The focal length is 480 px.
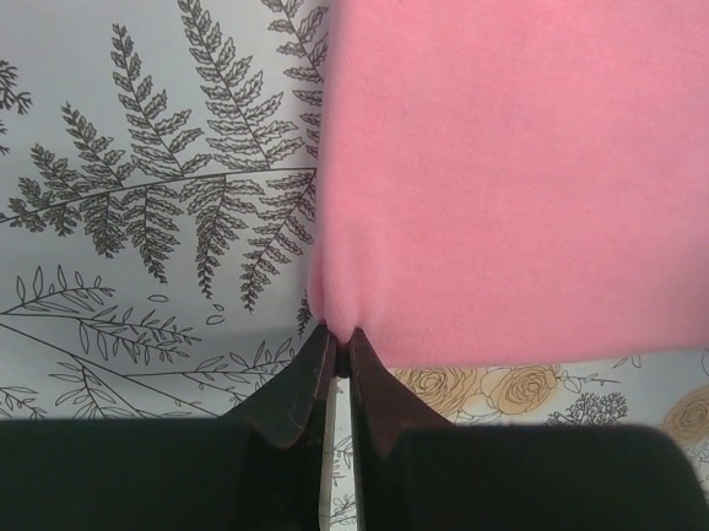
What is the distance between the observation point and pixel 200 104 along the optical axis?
11.2 cm

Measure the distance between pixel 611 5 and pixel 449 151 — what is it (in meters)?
0.052

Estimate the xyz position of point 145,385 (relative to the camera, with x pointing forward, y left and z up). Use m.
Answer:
(0.142, 0.063, -0.036)

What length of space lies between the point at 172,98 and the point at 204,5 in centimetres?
2.1

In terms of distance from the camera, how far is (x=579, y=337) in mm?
171

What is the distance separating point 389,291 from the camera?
14.4 centimetres

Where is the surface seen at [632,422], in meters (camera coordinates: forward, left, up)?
(0.215, -0.125, -0.071)

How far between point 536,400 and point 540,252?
2.85 inches

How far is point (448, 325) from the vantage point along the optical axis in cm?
15.5

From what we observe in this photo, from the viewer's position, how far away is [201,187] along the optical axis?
12.1cm

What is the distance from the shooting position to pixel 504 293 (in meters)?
0.154

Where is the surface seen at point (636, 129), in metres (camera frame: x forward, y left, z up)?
(0.137, -0.079, 0.038)

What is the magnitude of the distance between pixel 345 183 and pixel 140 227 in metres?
0.054

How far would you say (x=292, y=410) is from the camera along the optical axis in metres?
0.081

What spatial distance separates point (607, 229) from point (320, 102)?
9.8cm

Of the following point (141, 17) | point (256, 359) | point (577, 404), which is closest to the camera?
point (141, 17)

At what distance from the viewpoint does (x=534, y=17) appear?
118 mm

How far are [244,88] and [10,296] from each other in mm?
80

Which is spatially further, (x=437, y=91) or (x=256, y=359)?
(x=256, y=359)

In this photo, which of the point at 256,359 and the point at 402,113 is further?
the point at 256,359

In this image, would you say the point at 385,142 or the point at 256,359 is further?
the point at 256,359

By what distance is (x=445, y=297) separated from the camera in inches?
5.89

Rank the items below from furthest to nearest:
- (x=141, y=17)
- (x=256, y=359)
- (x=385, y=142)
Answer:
1. (x=256, y=359)
2. (x=385, y=142)
3. (x=141, y=17)
